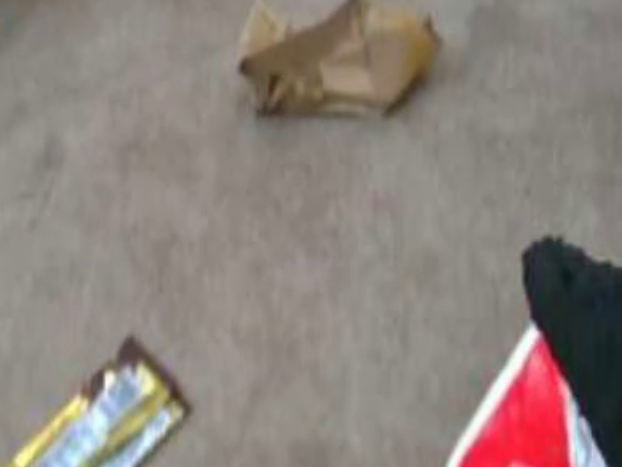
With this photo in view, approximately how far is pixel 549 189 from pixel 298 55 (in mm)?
230

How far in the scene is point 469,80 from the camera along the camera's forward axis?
0.74m

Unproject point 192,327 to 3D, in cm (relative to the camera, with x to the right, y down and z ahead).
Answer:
(-9.5, 5.6, 61.7)

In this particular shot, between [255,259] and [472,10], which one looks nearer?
[255,259]

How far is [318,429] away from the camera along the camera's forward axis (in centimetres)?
53.4

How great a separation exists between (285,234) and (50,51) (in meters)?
0.49

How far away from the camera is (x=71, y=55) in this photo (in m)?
0.97

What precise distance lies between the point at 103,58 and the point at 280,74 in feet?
1.02

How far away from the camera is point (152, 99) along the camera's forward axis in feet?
2.79

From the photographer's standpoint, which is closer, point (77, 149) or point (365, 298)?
point (365, 298)

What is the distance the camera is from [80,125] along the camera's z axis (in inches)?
33.66

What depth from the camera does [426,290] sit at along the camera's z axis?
1.946 ft

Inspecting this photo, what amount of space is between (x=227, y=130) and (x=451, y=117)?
0.693ft

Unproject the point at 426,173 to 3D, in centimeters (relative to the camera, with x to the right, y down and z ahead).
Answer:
(8.9, -3.7, 67.4)

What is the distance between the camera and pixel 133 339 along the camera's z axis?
0.60m

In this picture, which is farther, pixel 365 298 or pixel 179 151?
pixel 179 151

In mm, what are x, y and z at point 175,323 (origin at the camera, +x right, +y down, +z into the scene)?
(-111, 55, 625)

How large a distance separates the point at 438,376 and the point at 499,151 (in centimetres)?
18.8

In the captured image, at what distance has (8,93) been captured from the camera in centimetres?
94.9

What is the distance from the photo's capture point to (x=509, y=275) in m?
0.59

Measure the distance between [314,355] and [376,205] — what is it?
0.13m
